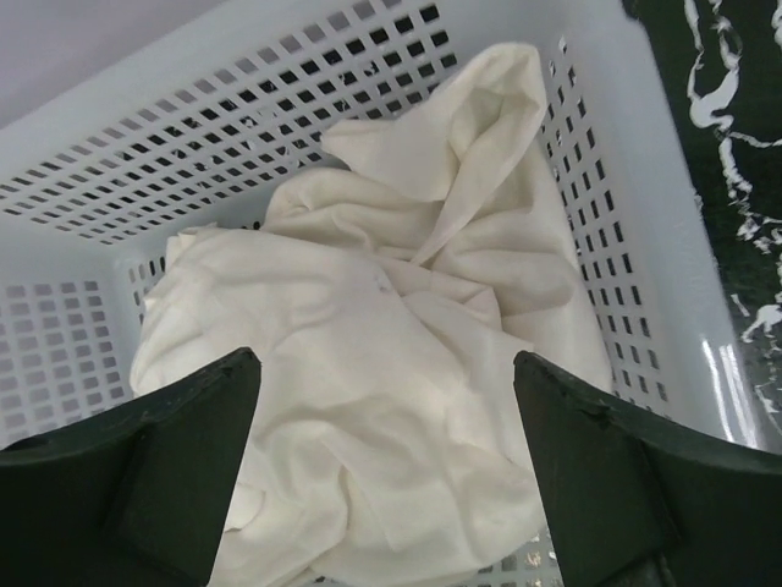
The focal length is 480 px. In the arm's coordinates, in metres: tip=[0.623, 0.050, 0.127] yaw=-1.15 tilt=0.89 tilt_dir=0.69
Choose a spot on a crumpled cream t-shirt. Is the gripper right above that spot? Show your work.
Crumpled cream t-shirt: at (405, 318)
Spot straight below the gripper: (428, 342)
Error right in the image ≈ -0.011 m
Error up in the image ≈ 0.010 m
Image right, in the arm's axes = (cos(yaw), sin(yaw)) = (cos(-1.15), sin(-1.15)) = (0.408, -0.913)
Image up, in the arm's axes = (-sin(yaw), cos(yaw)) = (0.913, 0.408)
Move = error right · image right + error up · image up = -0.011 · (0.408, -0.913) + 0.010 · (0.913, 0.408) = (0.005, 0.014) m
New position = tip + move = (0.623, 0.050) + (0.005, 0.014) = (0.628, 0.064) m
Length of the move = √(0.005² + 0.014²) = 0.015 m
Lined up (within 0.02 m)? 0.015 < 0.02, so yes
